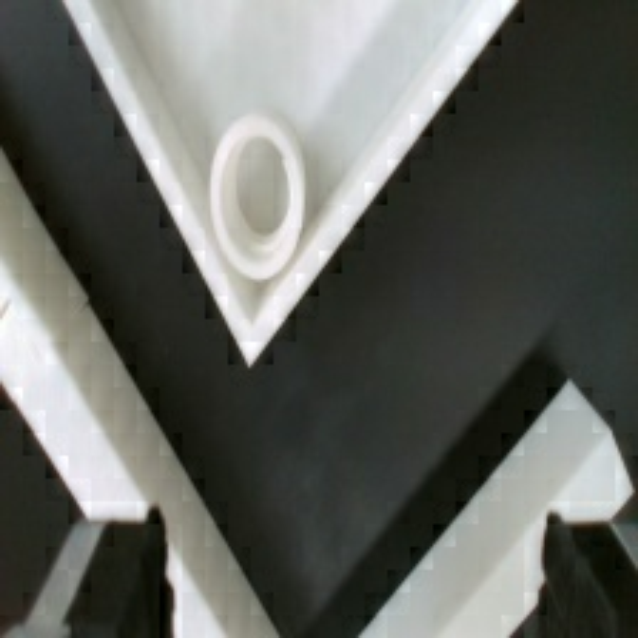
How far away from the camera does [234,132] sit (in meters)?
0.153

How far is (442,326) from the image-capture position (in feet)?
0.644

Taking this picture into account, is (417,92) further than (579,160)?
No

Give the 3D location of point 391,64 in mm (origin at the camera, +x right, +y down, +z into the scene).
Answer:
(27, -55, 175)

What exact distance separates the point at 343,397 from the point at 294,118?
71 millimetres

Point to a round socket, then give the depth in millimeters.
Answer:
[257, 195], 182 millimeters

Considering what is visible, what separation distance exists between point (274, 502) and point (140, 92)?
114 mm

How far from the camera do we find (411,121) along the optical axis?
15.2cm

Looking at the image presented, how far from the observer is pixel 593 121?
0.605 feet

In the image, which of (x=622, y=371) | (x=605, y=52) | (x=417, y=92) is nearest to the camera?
(x=417, y=92)

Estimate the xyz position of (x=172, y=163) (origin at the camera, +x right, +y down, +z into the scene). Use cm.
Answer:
(-5.2, -2.9, 15.6)

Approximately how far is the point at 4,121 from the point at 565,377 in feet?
0.795

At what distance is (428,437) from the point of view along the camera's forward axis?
0.205 m

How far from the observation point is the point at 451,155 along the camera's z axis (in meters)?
0.184

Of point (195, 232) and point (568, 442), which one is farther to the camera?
point (568, 442)

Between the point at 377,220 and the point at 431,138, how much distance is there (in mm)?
28

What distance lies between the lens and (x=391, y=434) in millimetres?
204

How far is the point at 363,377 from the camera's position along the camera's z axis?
199 mm
